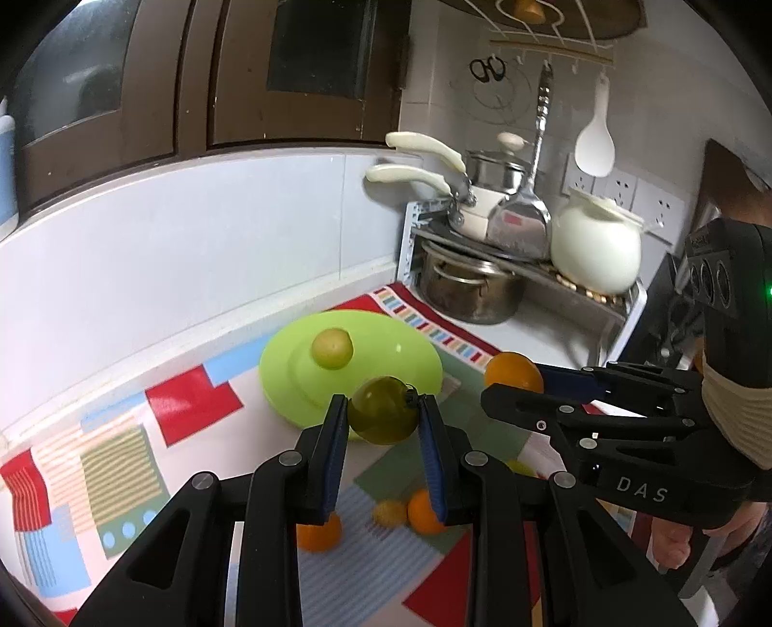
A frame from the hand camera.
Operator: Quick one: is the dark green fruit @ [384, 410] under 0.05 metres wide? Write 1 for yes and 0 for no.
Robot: 1
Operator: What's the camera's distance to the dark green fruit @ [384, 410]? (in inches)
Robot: about 4.1 inches
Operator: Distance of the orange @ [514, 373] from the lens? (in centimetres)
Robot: about 15.2 centimetres
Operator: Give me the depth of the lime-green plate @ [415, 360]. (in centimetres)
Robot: about 37.5 centimetres
